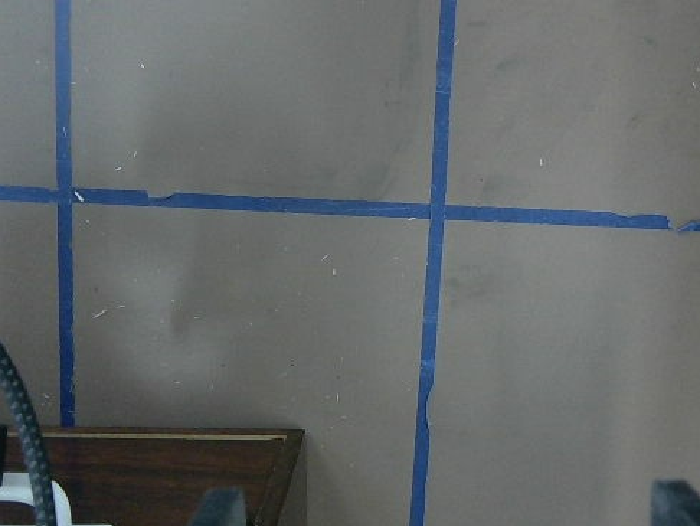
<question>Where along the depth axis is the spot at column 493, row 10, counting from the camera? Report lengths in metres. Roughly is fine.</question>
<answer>0.42</answer>
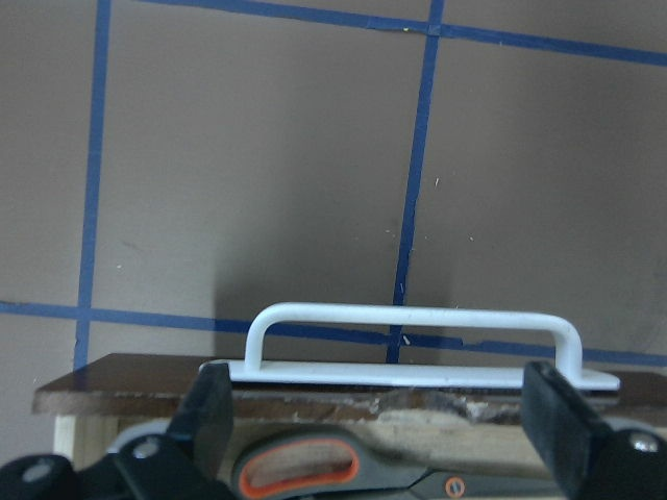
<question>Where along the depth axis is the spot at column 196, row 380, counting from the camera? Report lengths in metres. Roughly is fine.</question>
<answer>0.13</answer>
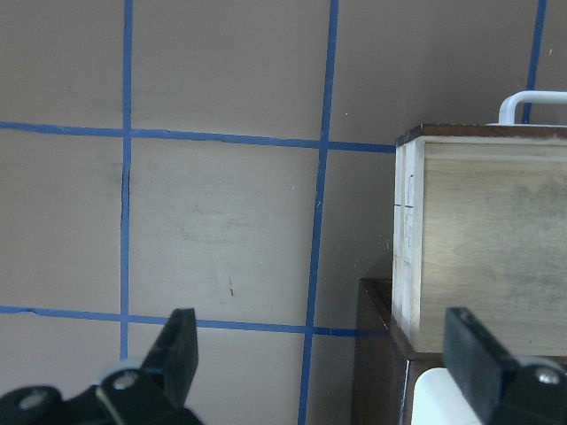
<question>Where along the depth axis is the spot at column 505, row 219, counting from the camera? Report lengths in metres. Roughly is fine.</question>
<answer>0.39</answer>
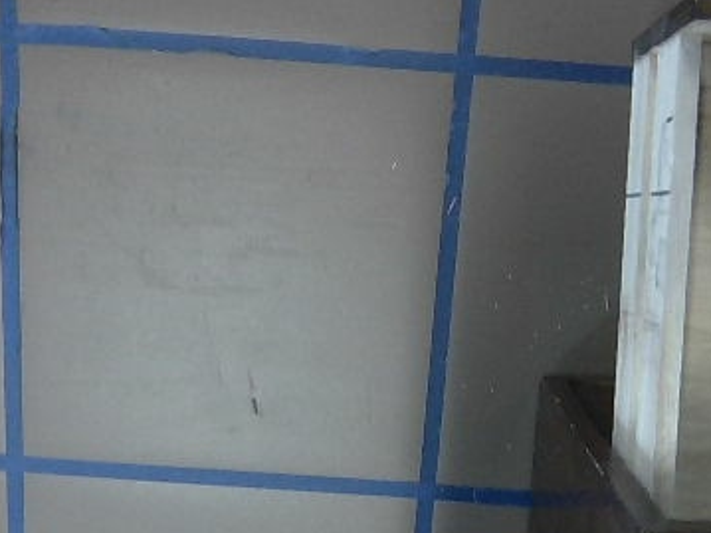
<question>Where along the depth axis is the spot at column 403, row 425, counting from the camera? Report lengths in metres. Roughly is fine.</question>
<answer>0.52</answer>
